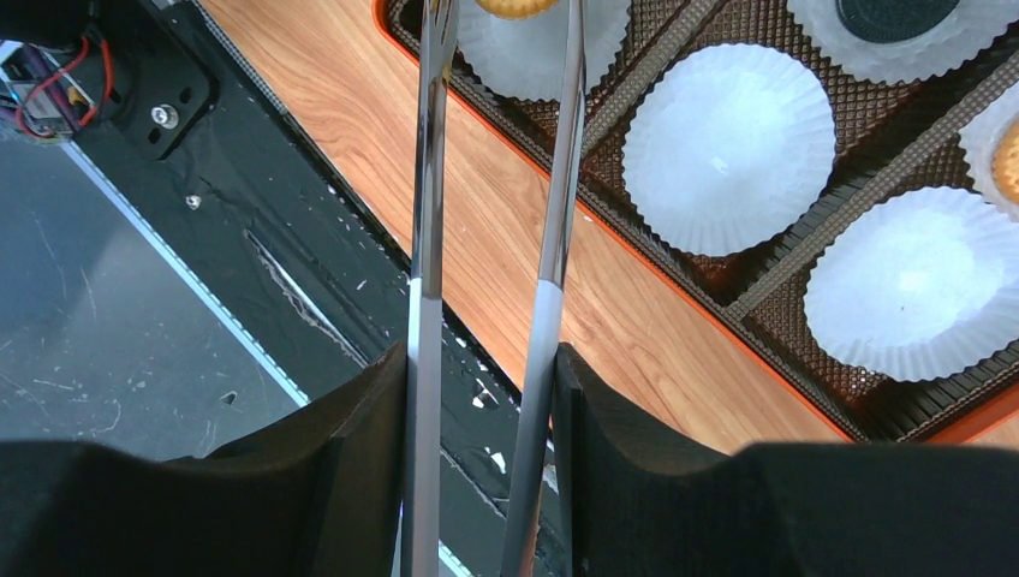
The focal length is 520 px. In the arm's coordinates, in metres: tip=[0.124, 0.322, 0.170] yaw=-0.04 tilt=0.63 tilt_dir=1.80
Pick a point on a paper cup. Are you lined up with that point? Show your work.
Paper cup: at (602, 49)
Spot straight below the gripper: (546, 252)
Offset right in the picture ≈ 0.027 m
Offset up in the picture ≈ 0.101 m
Picture right, in the arm's axes = (cos(yaw), sin(yaw)) = (cos(-0.04), sin(-0.04)) = (0.999, -0.040)
Picture up, in the arm's axes = (-sin(yaw), cos(yaw)) = (0.040, 0.999)
Move = offset right * picture right + offset up * picture up = 0.027 * (0.999, -0.040) + 0.101 * (0.040, 0.999) = (0.031, 0.100) m
Goal = tip + move = (0.124, 0.322) + (0.031, 0.100) = (0.155, 0.422) m
Length of the move = sqrt(0.031^2 + 0.100^2) = 0.105 m
Lined up (within 0.02 m)? 0.105 >= 0.02, so no
